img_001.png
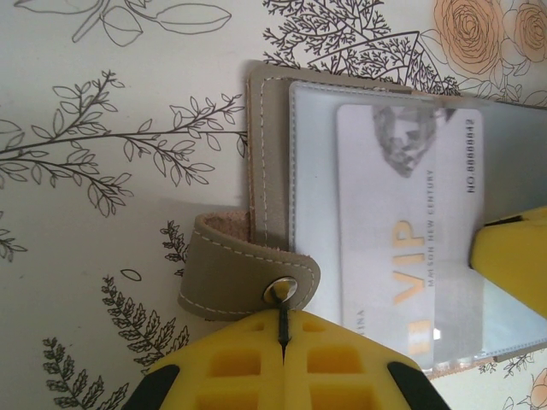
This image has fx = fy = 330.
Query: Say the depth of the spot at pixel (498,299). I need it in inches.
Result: 4.9 inches
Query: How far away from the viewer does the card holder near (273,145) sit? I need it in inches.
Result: 3.8 inches
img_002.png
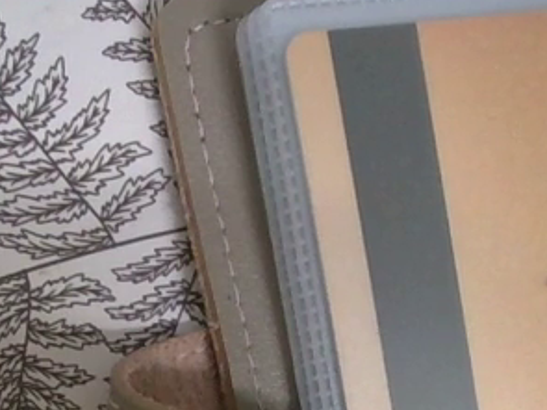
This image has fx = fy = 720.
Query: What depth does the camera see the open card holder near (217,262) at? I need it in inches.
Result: 3.6 inches
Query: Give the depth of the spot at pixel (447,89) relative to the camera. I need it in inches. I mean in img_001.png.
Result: 5.0 inches
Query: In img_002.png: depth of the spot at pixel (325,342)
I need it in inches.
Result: 3.5 inches
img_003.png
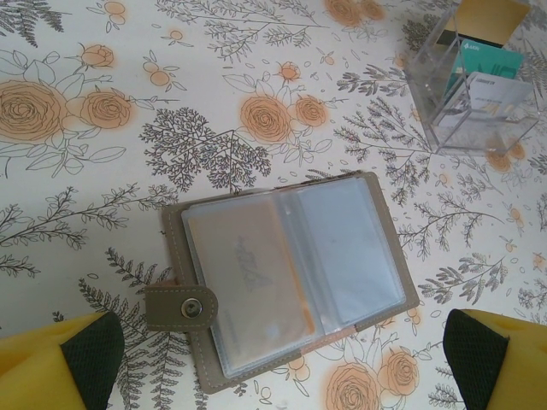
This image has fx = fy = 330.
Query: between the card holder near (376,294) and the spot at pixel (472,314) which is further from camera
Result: the card holder near (376,294)
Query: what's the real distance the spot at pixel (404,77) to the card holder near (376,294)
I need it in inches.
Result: 8.9 inches
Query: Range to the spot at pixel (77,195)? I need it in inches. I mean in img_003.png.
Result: 7.1 inches
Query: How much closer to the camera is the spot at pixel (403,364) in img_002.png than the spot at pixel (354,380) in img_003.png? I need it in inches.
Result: 4.4 inches
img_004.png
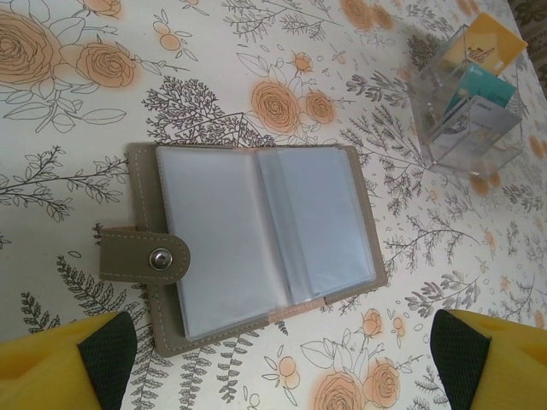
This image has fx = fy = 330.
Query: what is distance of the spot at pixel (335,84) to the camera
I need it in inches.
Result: 10.8 inches
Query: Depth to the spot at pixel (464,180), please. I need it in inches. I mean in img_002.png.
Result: 3.9 inches
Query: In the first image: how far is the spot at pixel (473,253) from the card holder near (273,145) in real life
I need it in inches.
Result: 3.2 inches
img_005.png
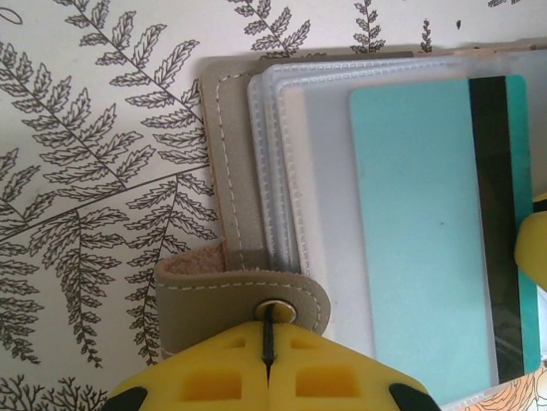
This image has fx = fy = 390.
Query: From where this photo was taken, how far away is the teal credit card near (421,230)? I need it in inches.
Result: 3.9 inches
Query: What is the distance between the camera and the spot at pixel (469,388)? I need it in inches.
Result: 4.2 inches
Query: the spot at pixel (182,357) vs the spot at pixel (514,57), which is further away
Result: the spot at pixel (514,57)
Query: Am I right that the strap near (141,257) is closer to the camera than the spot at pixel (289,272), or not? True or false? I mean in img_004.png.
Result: true
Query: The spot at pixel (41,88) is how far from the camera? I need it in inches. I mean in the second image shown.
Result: 3.4 inches
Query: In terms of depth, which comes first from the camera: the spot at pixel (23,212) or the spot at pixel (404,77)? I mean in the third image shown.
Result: the spot at pixel (23,212)
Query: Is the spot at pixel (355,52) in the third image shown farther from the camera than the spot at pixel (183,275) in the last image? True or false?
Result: true
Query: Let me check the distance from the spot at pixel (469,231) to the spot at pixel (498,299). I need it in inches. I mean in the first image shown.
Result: 1.2 inches
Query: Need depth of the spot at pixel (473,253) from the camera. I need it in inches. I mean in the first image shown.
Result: 4.6 inches
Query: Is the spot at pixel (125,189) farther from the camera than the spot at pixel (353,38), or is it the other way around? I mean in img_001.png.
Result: the spot at pixel (353,38)
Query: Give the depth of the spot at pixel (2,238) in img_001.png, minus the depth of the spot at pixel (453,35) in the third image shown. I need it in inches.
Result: -8.8 inches
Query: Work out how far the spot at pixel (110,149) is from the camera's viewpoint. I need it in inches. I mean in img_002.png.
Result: 3.5 inches
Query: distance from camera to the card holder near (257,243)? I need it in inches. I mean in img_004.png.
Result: 7.3 inches
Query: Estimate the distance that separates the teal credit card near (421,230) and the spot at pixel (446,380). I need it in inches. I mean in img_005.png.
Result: 1.6 inches
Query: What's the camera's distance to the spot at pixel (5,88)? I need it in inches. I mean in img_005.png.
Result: 3.0 inches
